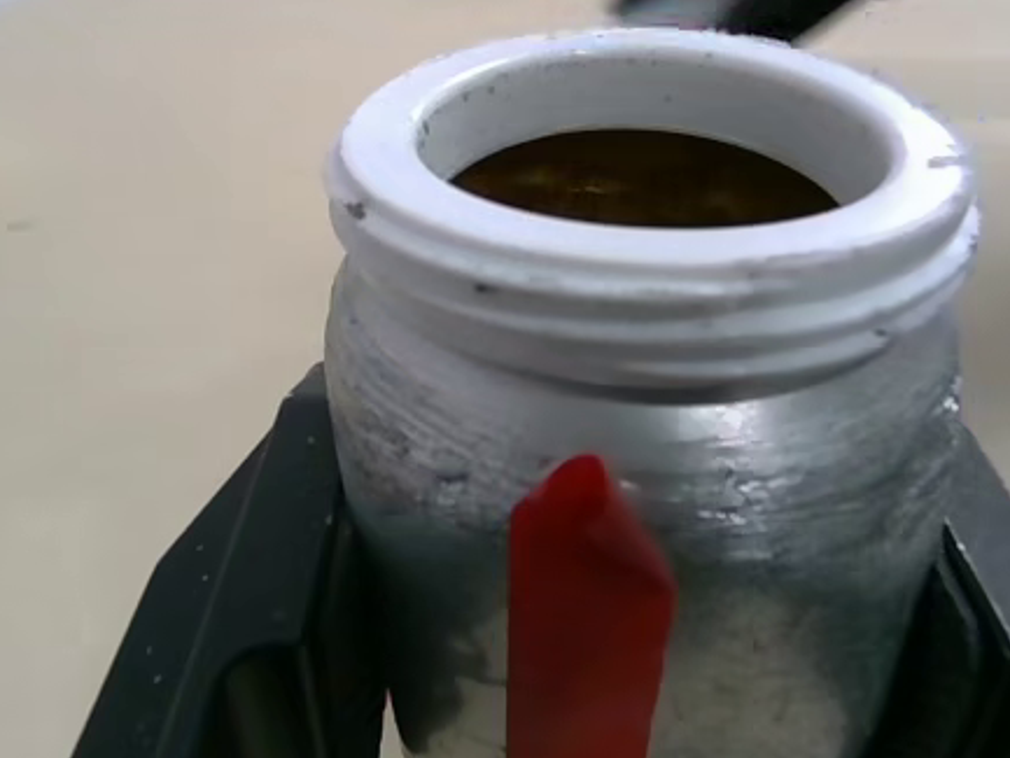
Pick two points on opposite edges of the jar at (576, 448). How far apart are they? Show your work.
Physical span ~ 4.1 cm
Opposite edges: (339, 448), (955, 448)
Span in the image = 955 - 339 = 616 px
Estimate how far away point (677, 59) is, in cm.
7.2
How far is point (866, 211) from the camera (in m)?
0.056
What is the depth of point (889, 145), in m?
0.063
